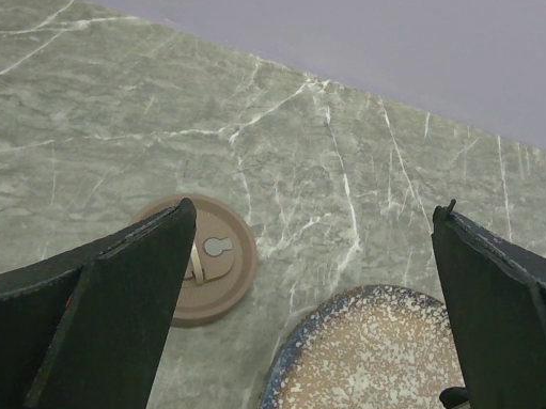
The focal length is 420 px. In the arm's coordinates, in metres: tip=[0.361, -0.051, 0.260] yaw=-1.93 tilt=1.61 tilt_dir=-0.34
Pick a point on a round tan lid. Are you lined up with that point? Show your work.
Round tan lid: at (221, 267)
Going straight down, the gripper lands at: (183, 380)
Gap right in the picture ≈ 0.008 m
Gap up in the picture ≈ 0.086 m
Picture right, in the arm's axes = (cos(yaw), sin(yaw)) = (cos(-1.93), sin(-1.93)) = (-0.352, -0.936)
Picture up, in the arm's axes = (-sin(yaw), cos(yaw)) = (0.936, -0.352)
Move = gap right * picture right + gap up * picture up = 0.008 * (-0.352, -0.936) + 0.086 * (0.936, -0.352) = (0.078, -0.038) m
Goal = tip + move = (0.361, -0.051) + (0.078, -0.038) = (0.439, -0.089) m
Length of the move = sqrt(0.078^2 + (-0.038)^2) = 0.087 m
Lined up (within 0.02 m)? 0.087 >= 0.02, so no
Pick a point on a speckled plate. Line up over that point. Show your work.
Speckled plate: at (374, 352)
Going straight down, the gripper lands at: (183, 380)
Gap right in the picture ≈ 0.163 m
Gap up in the picture ≈ 0.041 m
Picture right, in the arm's axes = (cos(yaw), sin(yaw)) = (cos(-1.93), sin(-1.93)) = (-0.352, -0.936)
Picture up, in the arm's axes = (-sin(yaw), cos(yaw)) = (0.936, -0.352)
Move = gap right * picture right + gap up * picture up = 0.163 * (-0.352, -0.936) + 0.041 * (0.936, -0.352) = (-0.019, -0.167) m
Goal = tip + move = (0.361, -0.051) + (-0.019, -0.167) = (0.342, -0.218) m
Length of the move = sqrt((-0.019)^2 + (-0.167)^2) = 0.168 m
Lined up before moving (within 0.02 m)? 0.168 >= 0.02, so no
